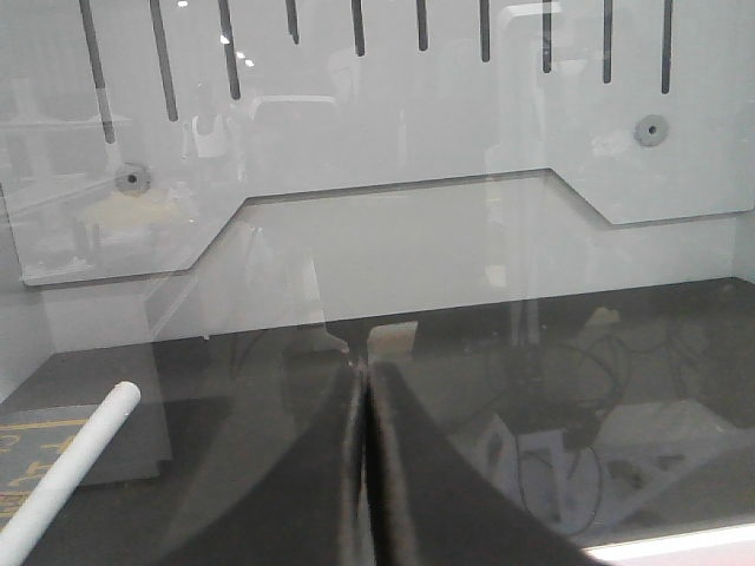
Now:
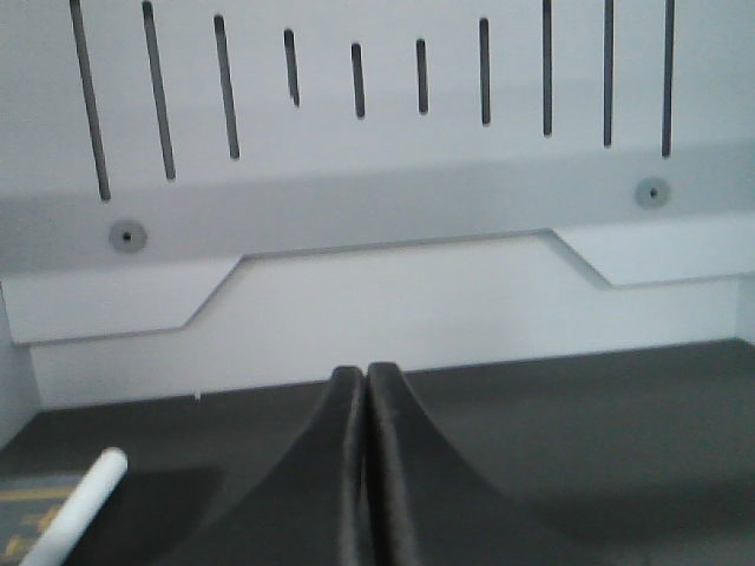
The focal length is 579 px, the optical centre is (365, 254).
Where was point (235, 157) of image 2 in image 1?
[236, 97]
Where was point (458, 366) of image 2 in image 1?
[459, 305]
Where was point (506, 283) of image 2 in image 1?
[506, 223]
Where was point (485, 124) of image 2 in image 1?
[485, 60]
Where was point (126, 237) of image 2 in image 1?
[132, 179]
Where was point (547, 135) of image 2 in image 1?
[547, 72]
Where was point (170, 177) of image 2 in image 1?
[172, 118]
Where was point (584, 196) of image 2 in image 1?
[584, 133]
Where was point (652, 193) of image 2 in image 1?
[651, 131]
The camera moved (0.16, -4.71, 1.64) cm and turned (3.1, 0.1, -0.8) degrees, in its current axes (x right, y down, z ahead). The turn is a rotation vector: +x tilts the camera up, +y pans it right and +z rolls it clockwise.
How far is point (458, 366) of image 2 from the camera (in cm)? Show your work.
In image 1: (459, 305)
Lens distortion: small
Corrected for the turn = (459, 305) rotated by (-3.1, -0.1, 0.8) degrees = (458, 338)
Disparity in y = 338 - 366 = -28 px
Pixels from centre = 338 - 254 = 84 px
Depth = (focal length * move down - pixels from centre * move ahead) / disparity = (579 * (-4.71) - 84 * 1.64) / (-28) = (-2727.09 - 137.76) / (-28) = -2864.85 / (-28) = 102.3 cm
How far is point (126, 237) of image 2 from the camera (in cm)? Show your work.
In image 1: (132, 179)
Lens distortion: small
Corrected for the turn = (132, 179) rotated by (-3.1, -0.1, 0.8) degrees = (133, 207)
Disparity in y = 207 - 237 = -30 px
Pixels from centre = 207 - 254 = -47 px
Depth = (focal length * move down - pixels from centre * move ahead) / disparity = (579 * (-4.71) - (-47) * 1.64) / (-30) = (-2727.09 - (-77.08)) / (-30) = -2650.01 / (-30) = 88.3 cm
